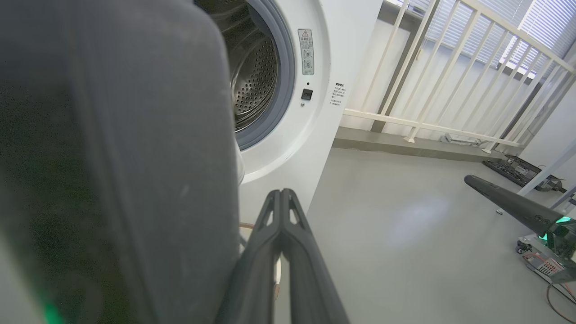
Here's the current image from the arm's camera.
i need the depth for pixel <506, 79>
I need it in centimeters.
around 131.2 cm
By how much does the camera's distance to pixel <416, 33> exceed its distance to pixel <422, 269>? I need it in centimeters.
around 44.7 cm
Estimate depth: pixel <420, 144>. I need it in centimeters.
around 146.8 cm
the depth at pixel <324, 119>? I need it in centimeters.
around 47.6 cm
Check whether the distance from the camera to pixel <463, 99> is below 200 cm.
yes
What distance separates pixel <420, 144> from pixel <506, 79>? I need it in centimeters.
around 62.3 cm
